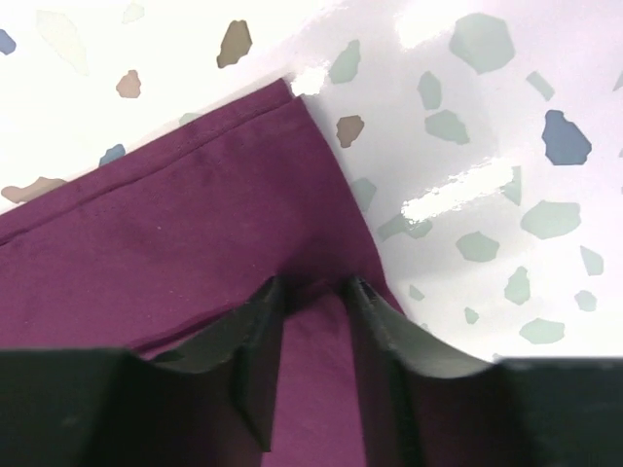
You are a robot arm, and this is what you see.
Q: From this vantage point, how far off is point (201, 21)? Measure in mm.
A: 114
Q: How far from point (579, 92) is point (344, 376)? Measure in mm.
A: 135
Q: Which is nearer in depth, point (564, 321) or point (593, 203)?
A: point (593, 203)
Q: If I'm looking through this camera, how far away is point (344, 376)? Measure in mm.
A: 166
